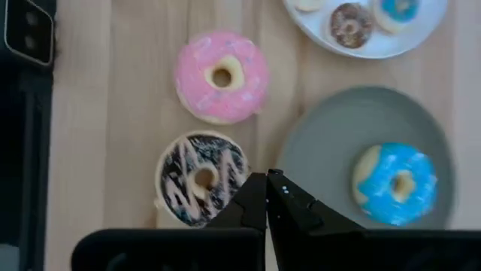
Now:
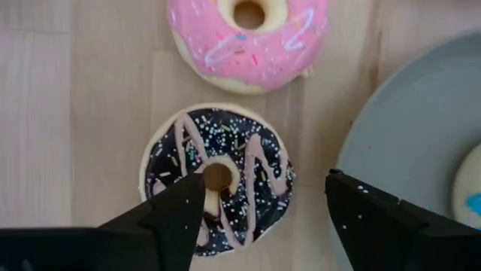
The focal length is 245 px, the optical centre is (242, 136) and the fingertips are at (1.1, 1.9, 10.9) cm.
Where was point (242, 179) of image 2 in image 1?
[220, 176]
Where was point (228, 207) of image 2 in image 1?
[212, 194]
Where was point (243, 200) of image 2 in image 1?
[221, 189]
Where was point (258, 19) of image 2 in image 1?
[228, 80]
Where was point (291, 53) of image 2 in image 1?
[247, 102]
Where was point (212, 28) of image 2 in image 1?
[200, 88]
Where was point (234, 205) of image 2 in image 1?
[215, 192]
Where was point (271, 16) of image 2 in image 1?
[235, 80]
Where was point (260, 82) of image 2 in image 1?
[229, 118]
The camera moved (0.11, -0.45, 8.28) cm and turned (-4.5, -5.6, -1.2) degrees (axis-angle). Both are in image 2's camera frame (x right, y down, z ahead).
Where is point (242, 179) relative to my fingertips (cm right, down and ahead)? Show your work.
Same point in image 1: (220, 176)
Lens distortion: small
Without the rotation = (220, 176) rotated by (4.5, 5.6, 1.2) degrees = (243, 156)
Parallax in y = 156 - 179 = -23 px
Pixels from centre = 156 - 136 = 20 px
Depth = (focal length * move down - pixels from centre * move ahead) / parallax = (245 * (-0.45) - 20 * 8.28) / (-23) = (-110.25 - 165.6) / (-23) = -275.85 / (-23) = 12.0 cm
Right of the camera = (x - centre x) * depth / focal length = (242 - 242) * 12.0 / 245 = 0.0 cm
Down from the camera = (y - centre y) * depth / focal length = (179 - 136) * 12.0 / 245 = 2.1 cm
Offset = (right, down, depth) - fingertips = (0.0, 2.1, 12.0) - (1.1, 1.9, 10.9) = (-1.1, 0.2, 1.1) cm
If I closed now, would that point be between the fingertips? maybe
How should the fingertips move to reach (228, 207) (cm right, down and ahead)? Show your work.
Same point in image 1: (212, 194)
Lens distortion: small
Without the rotation = (212, 194) rotated by (4.5, 5.6, 1.2) degrees = (235, 173)
Parallax in y = 173 - 207 = -34 px
Pixels from centre = 173 - 136 = 37 px
Depth = (focal length * move down - pixels from centre * move ahead) / parallax = (245 * (-0.45) - 37 * 8.28) / (-34) = (-110.25 - 306.36) / (-34) = -416.61 / (-34) = 12.3 cm
Right of the camera = (x - centre x) * depth / focal length = (228 - 242) * 12.3 / 245 = -0.7 cm
Down from the camera = (y - centre y) * depth / focal length = (207 - 136) * 12.3 / 245 = 3.6 cm
Offset = (right, down, depth) - fingertips = (-0.7, 3.6, 12.3) - (1.1, 1.9, 10.9) = (-1.8, 1.7, 1.4) cm
If I closed now, would that point be between the fingertips? no
